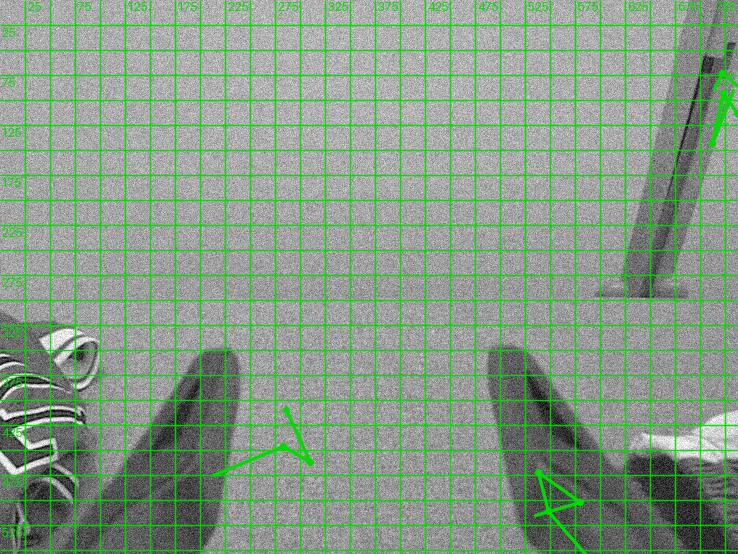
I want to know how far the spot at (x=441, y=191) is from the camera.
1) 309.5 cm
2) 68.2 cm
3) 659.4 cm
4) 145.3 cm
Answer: 2)
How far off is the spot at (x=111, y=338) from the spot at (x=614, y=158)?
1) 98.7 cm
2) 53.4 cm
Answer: 2)
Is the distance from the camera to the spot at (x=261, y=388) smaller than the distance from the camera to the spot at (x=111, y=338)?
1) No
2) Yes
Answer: 2)
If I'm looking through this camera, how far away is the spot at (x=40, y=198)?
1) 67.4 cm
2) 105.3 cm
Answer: 1)
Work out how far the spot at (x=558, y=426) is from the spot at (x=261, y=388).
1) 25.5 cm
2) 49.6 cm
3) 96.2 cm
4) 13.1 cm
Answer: 1)
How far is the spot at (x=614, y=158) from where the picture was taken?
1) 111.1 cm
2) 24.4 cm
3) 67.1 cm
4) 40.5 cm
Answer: 3)
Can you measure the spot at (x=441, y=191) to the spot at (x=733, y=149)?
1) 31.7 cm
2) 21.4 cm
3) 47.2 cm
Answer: 1)
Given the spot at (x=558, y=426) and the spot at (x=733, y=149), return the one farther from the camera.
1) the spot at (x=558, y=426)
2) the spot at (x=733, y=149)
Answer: 2)
